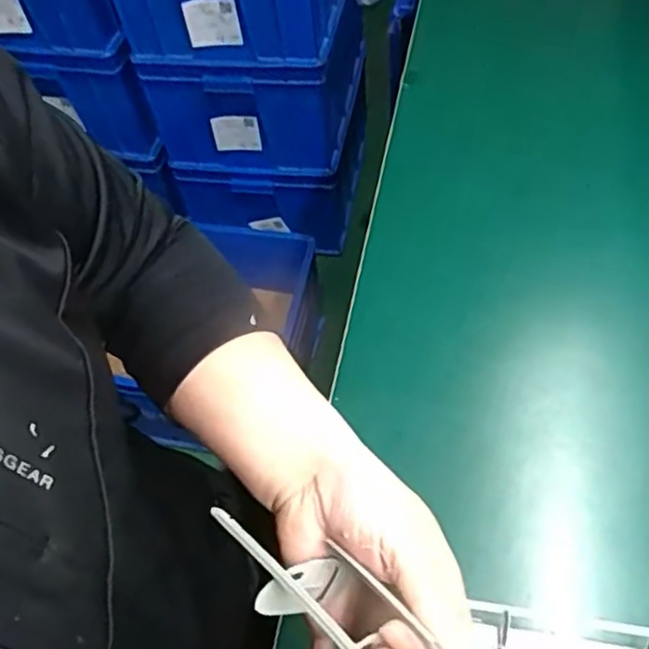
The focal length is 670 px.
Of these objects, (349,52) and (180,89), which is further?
(349,52)

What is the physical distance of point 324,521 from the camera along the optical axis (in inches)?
11.75

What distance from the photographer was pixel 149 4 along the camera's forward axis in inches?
50.63

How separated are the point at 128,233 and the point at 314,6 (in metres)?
1.089

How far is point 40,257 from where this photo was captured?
0.867 ft

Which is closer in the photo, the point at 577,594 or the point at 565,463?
the point at 577,594

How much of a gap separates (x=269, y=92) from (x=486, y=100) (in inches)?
23.52

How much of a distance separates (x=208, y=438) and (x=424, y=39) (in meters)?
0.830

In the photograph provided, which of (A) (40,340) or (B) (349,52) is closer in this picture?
(A) (40,340)

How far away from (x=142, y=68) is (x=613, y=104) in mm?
957

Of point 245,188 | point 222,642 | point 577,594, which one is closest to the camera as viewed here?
point 222,642

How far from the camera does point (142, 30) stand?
1335 millimetres

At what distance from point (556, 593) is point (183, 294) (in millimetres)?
331

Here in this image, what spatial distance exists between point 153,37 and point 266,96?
245mm

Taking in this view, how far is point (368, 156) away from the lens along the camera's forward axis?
1.937 m

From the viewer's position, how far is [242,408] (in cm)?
34.0

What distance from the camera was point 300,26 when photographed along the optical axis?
4.210 feet

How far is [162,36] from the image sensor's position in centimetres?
133.0

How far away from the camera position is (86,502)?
0.832 ft

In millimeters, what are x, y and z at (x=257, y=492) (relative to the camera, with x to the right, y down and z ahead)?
(-33, 83, 331)

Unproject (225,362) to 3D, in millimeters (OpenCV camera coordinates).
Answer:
(-52, 20, 351)

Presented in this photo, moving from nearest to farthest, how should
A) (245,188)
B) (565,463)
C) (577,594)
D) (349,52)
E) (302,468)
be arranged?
1. (302,468)
2. (577,594)
3. (565,463)
4. (245,188)
5. (349,52)

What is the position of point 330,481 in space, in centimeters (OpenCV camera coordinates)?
(0.3, 7.2, 30.8)
